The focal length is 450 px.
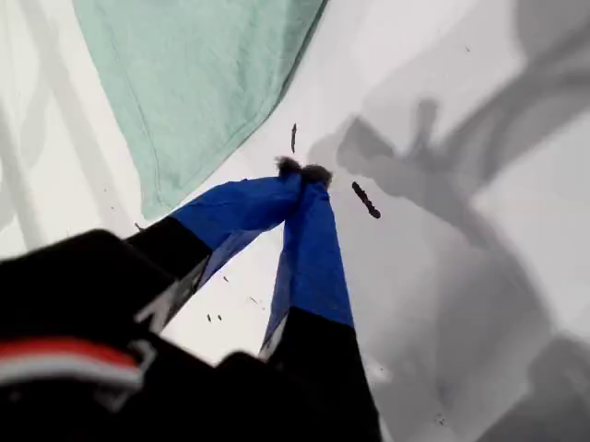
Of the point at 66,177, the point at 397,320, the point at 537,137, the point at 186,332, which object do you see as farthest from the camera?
the point at 66,177

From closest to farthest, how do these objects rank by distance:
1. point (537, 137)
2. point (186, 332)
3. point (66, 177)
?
point (537, 137) → point (186, 332) → point (66, 177)

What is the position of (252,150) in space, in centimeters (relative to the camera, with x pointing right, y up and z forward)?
(-2.3, 4.0, 25.6)

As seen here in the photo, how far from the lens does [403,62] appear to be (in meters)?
0.190

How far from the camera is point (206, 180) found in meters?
0.287

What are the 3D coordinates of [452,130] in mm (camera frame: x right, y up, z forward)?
(64, 36, 181)

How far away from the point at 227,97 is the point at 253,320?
0.135 metres

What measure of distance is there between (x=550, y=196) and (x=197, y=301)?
9.05 inches

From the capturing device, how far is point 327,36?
0.212 meters

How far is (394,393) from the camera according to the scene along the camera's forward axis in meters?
0.220

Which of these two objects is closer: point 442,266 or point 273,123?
point 442,266

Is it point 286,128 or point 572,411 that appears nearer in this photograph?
point 572,411

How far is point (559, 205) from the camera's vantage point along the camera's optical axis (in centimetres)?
16.2

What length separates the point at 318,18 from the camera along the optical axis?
0.212 m

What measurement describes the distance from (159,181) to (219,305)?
94 mm

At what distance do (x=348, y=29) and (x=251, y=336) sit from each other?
7.28 inches

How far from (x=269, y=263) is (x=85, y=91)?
0.233 meters

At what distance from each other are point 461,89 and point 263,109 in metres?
0.103

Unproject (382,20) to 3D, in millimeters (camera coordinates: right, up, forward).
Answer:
(38, 85, 193)

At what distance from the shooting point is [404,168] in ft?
0.648

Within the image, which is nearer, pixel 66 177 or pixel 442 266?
pixel 442 266

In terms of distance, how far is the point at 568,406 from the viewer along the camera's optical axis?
0.558 ft

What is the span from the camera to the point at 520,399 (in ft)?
0.595
